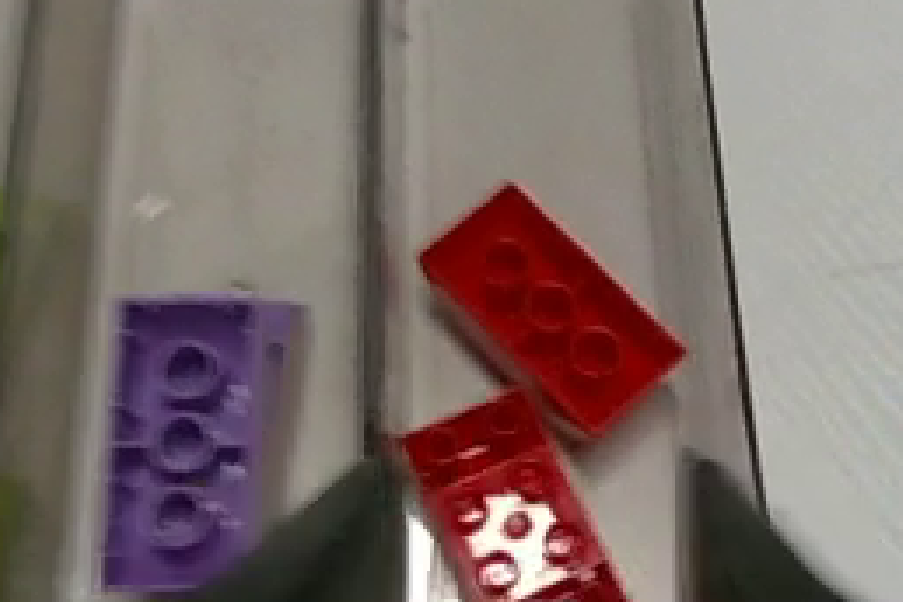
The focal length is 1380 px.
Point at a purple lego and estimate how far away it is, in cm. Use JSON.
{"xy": [197, 435], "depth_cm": 29.7}
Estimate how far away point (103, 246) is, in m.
0.357
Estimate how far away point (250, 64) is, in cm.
38.1
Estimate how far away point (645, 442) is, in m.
0.342
